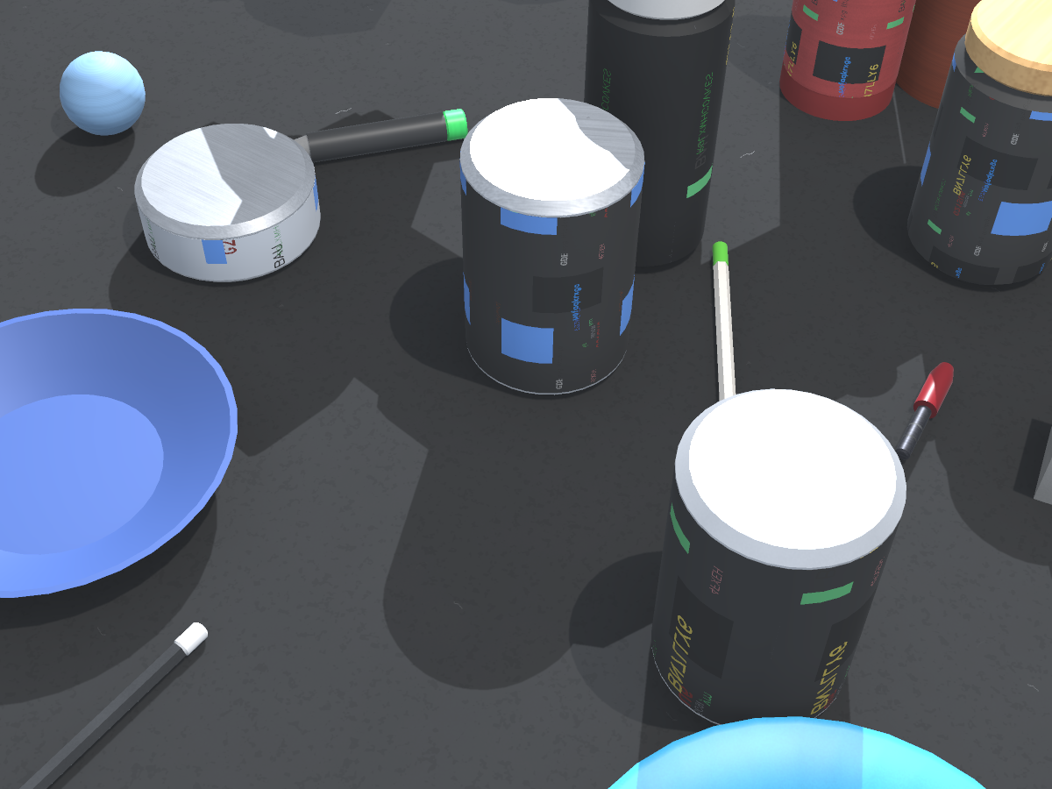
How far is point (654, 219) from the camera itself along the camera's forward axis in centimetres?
64.1

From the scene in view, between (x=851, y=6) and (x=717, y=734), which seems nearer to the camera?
(x=717, y=734)

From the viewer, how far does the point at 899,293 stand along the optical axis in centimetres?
66.0

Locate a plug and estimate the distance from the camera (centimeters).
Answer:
(926, 407), 60.0 centimeters

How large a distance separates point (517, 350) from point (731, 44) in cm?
30.1

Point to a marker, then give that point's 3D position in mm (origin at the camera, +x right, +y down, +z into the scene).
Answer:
[385,135], at (-73, -134, 717)

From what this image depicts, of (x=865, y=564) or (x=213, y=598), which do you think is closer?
(x=865, y=564)

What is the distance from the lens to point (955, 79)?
1.996ft

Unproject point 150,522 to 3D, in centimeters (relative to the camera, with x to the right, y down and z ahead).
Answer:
(-14.9, 5.1, 55.1)

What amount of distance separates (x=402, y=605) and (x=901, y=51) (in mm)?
409

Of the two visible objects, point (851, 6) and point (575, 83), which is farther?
point (575, 83)

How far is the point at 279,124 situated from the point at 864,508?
0.430 metres

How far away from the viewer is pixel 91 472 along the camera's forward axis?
0.577 metres

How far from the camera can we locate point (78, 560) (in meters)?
0.540

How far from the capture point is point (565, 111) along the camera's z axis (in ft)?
1.872

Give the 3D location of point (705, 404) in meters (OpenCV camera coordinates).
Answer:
(0.079, 0.004, 0.611)

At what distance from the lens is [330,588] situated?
54.4 cm

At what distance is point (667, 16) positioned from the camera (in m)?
0.564

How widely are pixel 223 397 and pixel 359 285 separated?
0.107 m
